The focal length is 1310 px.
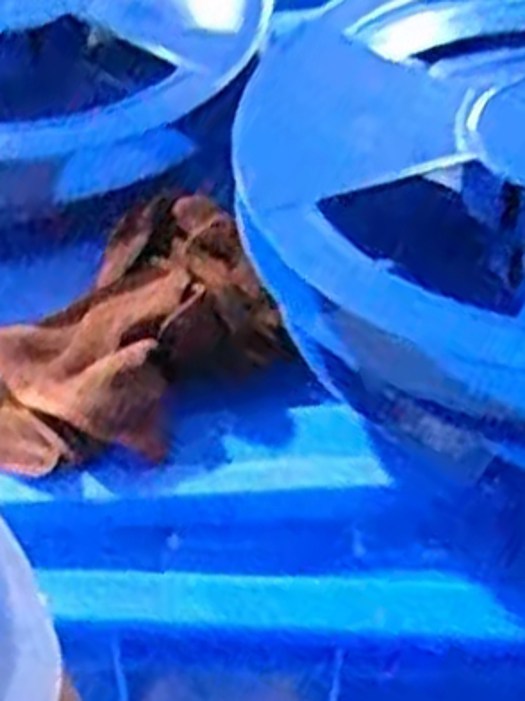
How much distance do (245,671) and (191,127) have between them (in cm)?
30.8

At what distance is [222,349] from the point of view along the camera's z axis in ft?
2.271

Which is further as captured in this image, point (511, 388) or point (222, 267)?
point (222, 267)

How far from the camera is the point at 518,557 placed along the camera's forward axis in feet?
2.042

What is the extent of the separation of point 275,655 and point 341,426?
11.7 cm

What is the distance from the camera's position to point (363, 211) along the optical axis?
73.2 centimetres

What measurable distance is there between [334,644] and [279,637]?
0.091 feet

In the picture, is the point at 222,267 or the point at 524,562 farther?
the point at 222,267

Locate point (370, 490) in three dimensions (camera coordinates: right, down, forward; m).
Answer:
(0.052, 0.068, 0.643)

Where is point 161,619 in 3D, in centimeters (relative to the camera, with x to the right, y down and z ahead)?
(-4.9, 13.2, 64.2)

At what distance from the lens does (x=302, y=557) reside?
24.86 inches

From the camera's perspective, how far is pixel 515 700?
663 mm

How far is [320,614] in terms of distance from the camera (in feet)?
2.051

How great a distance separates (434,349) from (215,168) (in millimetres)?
211

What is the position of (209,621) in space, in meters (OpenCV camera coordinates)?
(-0.026, 0.131, 0.639)

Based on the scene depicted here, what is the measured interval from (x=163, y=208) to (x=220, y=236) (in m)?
0.061

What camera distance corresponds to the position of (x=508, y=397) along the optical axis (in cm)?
59.4

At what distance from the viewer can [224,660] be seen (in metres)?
0.660

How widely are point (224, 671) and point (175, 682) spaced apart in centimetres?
3.7

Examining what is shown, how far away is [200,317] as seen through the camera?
2.290 ft

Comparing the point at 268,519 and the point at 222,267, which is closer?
the point at 268,519
